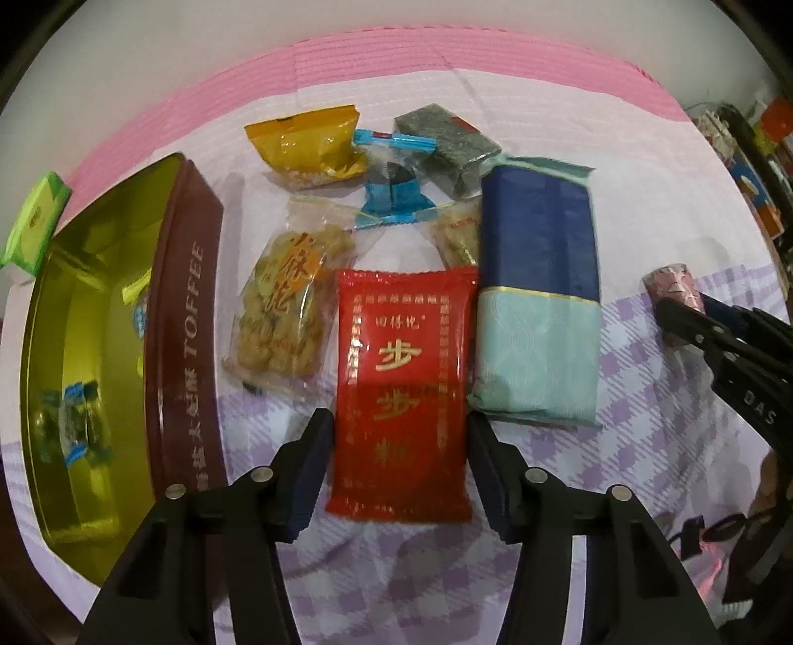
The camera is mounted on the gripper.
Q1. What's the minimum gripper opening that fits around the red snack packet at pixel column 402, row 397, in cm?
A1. Approximately 5.0 cm.

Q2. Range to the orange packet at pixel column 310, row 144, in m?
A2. Approximately 0.128 m.

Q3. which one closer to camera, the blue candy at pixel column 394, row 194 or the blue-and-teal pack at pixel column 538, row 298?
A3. The blue-and-teal pack.

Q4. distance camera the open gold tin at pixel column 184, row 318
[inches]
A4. Approximately 4.4 in.

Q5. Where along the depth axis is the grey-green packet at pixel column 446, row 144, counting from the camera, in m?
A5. Approximately 0.129 m.

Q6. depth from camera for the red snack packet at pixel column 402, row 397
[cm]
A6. Approximately 11.4 cm.

